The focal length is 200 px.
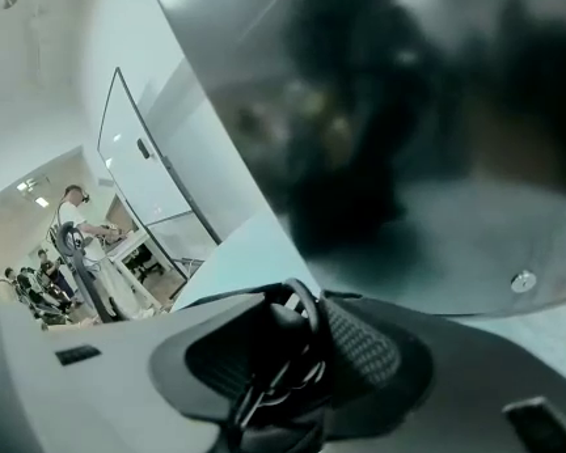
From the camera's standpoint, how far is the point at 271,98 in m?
0.11

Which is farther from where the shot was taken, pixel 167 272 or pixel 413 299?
pixel 167 272

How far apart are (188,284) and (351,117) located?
1.938 feet

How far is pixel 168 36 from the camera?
561mm

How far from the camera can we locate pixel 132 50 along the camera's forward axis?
27.08 inches

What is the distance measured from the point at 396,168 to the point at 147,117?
1.43 m

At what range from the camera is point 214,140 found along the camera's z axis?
1021 millimetres

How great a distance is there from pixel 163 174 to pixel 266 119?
105.2 centimetres

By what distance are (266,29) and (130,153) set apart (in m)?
1.39

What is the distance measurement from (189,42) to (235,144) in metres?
0.10

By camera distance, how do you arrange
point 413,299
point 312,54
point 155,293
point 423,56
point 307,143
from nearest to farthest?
point 423,56
point 312,54
point 307,143
point 413,299
point 155,293

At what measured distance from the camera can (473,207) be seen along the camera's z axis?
8.6cm

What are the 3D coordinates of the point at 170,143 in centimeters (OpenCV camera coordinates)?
(-80.4, -56.4, 121.2)

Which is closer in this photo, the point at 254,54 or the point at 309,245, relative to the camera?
the point at 254,54

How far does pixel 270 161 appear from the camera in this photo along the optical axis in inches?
5.83

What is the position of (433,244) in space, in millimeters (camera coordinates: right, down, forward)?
(102, 15, 116)

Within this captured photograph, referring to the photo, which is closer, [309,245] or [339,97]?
[339,97]

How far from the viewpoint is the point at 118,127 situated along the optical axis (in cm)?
92.8

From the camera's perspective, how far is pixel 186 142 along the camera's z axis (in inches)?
44.63

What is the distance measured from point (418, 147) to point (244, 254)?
494 mm

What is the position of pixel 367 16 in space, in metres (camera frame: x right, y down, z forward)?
(0.039, -0.095, 0.055)

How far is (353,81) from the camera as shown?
3.16 inches

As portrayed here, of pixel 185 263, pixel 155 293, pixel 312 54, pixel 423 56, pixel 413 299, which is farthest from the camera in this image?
pixel 155 293
